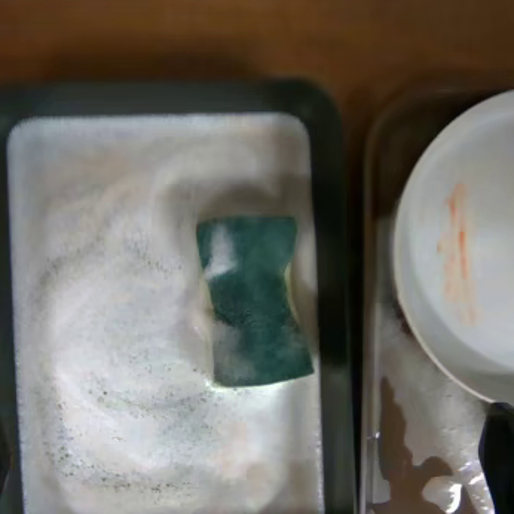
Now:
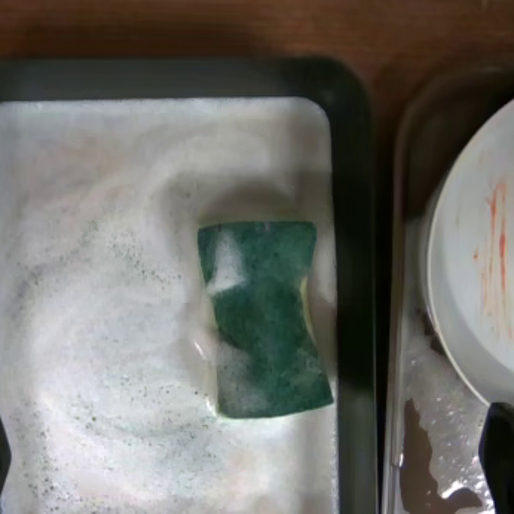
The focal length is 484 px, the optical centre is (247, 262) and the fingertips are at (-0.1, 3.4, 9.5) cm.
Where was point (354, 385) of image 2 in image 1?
[334, 362]
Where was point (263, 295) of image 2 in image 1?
[251, 278]
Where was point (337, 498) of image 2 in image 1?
[322, 467]
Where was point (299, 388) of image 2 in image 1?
[284, 360]
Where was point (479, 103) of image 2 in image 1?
[436, 116]
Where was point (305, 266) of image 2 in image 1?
[287, 254]
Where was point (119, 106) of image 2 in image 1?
[129, 121]
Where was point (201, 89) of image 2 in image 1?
[198, 107]
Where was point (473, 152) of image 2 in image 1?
[430, 160]
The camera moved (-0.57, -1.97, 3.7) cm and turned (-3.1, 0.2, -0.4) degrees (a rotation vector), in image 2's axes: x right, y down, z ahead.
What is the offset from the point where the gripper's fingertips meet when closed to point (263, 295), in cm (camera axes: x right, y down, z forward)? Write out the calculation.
Match in image 1: (251, 278)
Lens distortion: small
Corrected for the turn = (251, 278) rotated by (3.1, -0.2, 0.4) degrees = (249, 252)
Parallax in y = 252 - 295 = -43 px
Pixels from centre = 252 - 262 = -10 px
Depth = (focal length * move down - pixels from centre * move ahead) / parallax = (484 * (-1.97) - (-10) * 3.7) / (-43) = (-953.48 - (-37)) / (-43) = -916.48 / (-43) = 21.3 cm
Right of the camera = (x - centre x) * depth / focal length = (263 - 247) * 21.3 / 484 = 0.7 cm
Down from the camera = (y - centre y) * depth / focal length = (295 - 262) * 21.3 / 484 = 1.5 cm
From the fingertips = (right, down, depth) - fingertips = (0.7, 1.5, 21.3) - (-0.1, 3.4, 9.5) = (0.8, -1.9, 11.8) cm
Between the fingers? no
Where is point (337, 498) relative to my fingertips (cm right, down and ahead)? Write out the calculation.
Match in image 1: (322, 467)
Lens distortion: small
Corrected for the turn = (322, 467) rotated by (3.1, -0.2, 0.4) degrees = (317, 437)
Parallax in y = 437 - 498 = -61 px
Pixels from centre = 437 - 262 = 175 px
Depth = (focal length * move down - pixels from centre * move ahead) / parallax = (484 * (-1.97) - 175 * 3.7) / (-61) = (-953.48 - 647.5) / (-61) = -1600.98 / (-61) = 26.2 cm
Right of the camera = (x - centre x) * depth / focal length = (337 - 247) * 26.2 / 484 = 4.9 cm
Down from the camera = (y - centre y) * depth / focal length = (498 - 262) * 26.2 / 484 = 12.8 cm
From the fingertips = (right, down, depth) - fingertips = (4.9, 12.8, 26.2) - (-0.1, 3.4, 9.5) = (5.0, 9.4, 16.7) cm
Between the fingers? no
